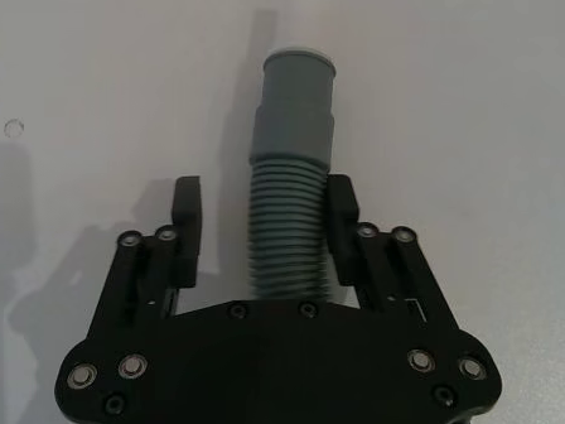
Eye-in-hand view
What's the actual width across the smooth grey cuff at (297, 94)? About 2.4 centimeters, judging by the image.
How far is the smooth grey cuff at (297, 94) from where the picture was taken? It's about 16.6 centimeters away.
